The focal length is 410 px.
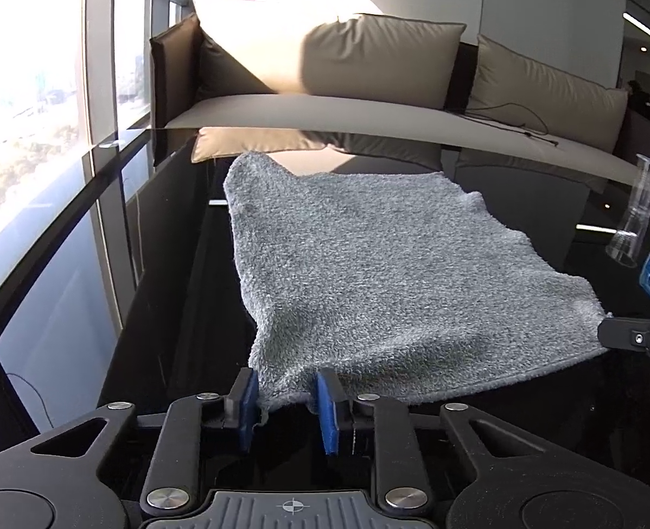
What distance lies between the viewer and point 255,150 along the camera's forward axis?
48.5cm

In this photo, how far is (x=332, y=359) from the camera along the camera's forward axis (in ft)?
0.598

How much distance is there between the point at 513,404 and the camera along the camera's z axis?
0.180 m

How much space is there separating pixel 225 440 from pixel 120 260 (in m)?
0.211

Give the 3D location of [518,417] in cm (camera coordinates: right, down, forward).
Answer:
(9.7, 7.3, 17.3)

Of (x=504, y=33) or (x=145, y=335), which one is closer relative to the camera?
(x=145, y=335)

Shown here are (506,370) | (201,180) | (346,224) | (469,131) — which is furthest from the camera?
(469,131)

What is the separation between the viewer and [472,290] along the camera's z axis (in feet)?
0.816

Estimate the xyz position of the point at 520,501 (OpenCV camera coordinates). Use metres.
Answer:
(0.034, 0.039, 0.054)

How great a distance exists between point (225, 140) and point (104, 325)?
14.84 inches

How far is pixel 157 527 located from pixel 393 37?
1467 millimetres

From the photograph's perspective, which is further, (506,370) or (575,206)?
(575,206)

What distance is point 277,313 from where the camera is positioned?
0.207 meters

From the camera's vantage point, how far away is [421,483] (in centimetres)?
6.3

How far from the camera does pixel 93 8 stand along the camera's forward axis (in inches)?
59.85

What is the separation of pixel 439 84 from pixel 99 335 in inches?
57.62

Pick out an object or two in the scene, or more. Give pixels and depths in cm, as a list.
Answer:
- black counter (580, 420): 17.2 cm
- grey towel (390, 273): 25.8 cm
- sofa (363, 56): 122.2 cm

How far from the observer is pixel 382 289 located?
240 mm
